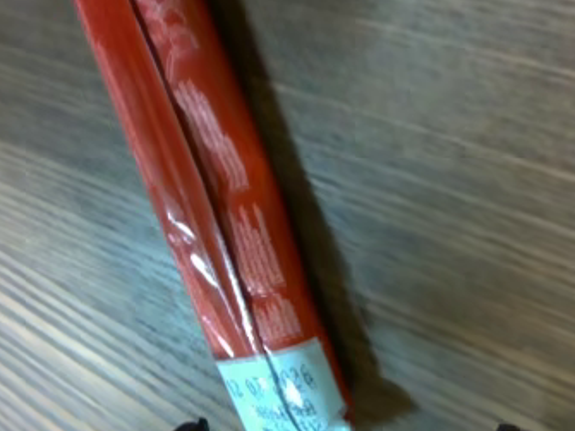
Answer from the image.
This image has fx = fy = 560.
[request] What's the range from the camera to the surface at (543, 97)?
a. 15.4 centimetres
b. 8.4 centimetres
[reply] b.
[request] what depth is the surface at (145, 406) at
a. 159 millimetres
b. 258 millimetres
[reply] a.
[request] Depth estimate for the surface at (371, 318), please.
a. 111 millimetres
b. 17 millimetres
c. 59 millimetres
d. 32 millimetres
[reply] a.
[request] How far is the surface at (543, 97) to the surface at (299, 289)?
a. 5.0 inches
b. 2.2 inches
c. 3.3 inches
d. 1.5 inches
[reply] b.
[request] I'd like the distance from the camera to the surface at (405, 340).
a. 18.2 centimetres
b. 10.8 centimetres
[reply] b.
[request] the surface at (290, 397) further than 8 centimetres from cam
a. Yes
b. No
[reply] a.
